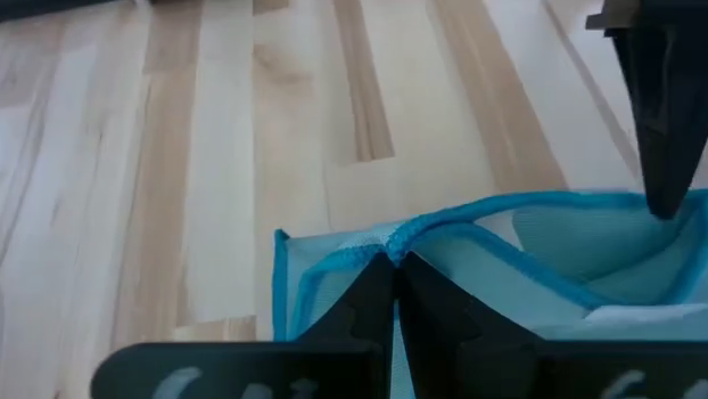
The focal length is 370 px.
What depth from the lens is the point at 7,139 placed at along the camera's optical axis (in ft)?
0.90

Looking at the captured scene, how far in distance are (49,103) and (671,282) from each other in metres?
0.42

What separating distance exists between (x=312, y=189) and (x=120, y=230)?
0.398ft

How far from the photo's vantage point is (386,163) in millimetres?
224

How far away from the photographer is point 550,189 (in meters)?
0.20

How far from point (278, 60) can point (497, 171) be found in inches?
6.95

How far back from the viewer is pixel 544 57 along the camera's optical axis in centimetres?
24.6

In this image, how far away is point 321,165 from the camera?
229mm

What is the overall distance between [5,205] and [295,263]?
0.683ft

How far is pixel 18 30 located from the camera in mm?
334

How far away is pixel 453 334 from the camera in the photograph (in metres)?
0.06

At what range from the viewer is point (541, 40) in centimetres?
25.3

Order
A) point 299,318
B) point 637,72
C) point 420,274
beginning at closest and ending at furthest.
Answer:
1. point 420,274
2. point 637,72
3. point 299,318

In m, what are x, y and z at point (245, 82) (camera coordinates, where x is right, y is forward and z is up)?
(-0.079, 0.270, 0.085)

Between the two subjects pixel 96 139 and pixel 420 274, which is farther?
pixel 96 139

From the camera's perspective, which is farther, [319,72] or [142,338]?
[319,72]

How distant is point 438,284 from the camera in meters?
0.08

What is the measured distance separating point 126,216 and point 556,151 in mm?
264

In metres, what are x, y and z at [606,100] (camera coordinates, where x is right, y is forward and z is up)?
(0.156, 0.224, 0.061)

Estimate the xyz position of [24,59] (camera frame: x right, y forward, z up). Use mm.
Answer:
(-279, 314, 118)

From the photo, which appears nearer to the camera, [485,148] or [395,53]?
[485,148]

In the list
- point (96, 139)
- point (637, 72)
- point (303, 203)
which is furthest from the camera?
point (96, 139)

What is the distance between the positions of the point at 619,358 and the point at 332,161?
20.3 cm
